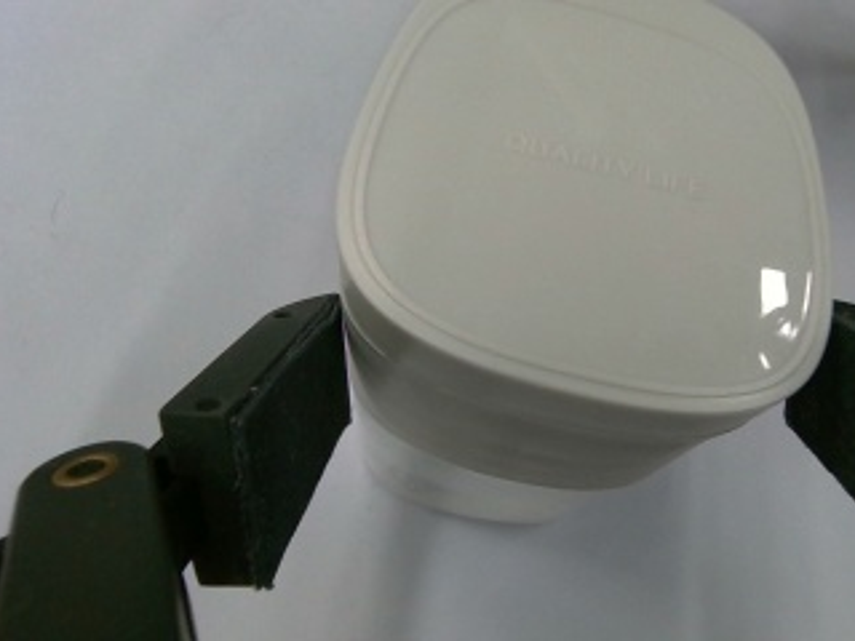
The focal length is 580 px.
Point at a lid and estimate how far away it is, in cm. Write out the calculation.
Pixel: (583, 215)
Endpoints: (343, 197), (821, 212)
Span in the image = sqrt((821 - 343)**2 + (212 - 197)**2) = 478 px
True span ~ 6.8 cm
Depth = focal length * true span / span in the image = 580 * 6.8 / 478 = 8.3 cm
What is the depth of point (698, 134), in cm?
8.8
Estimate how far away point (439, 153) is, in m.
0.080
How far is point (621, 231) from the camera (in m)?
0.079
